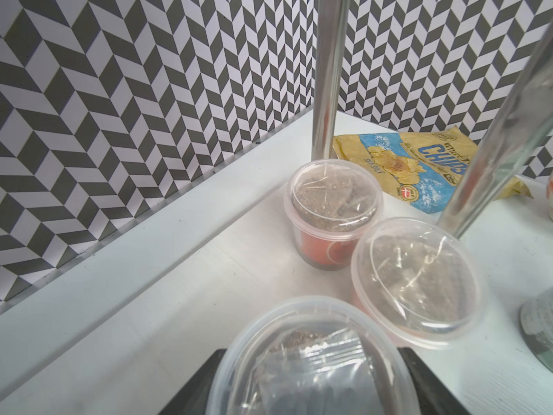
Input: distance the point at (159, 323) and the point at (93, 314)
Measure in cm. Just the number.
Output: 12.8
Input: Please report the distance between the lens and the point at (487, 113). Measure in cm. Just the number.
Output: 42.2
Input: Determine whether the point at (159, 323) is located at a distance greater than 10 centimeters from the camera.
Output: Yes.
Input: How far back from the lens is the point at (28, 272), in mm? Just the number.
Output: 288
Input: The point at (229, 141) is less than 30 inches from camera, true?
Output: Yes.
